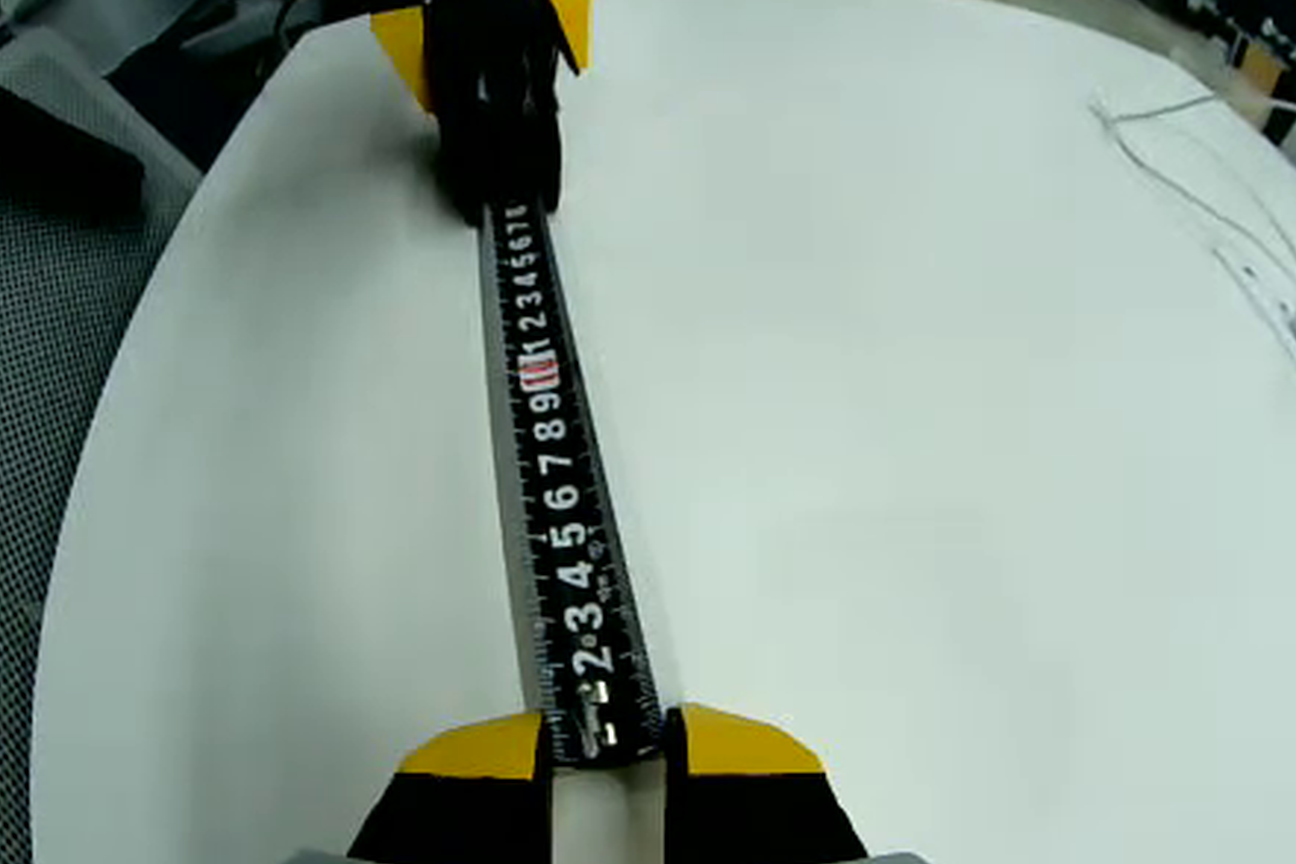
Check whether the width of the tape measure is under 4 cm.
[1] Yes [2] No
[1] Yes

distance from camera to the tape measure?
[1] 13.5 cm [2] 7.5 cm
[1] 13.5 cm

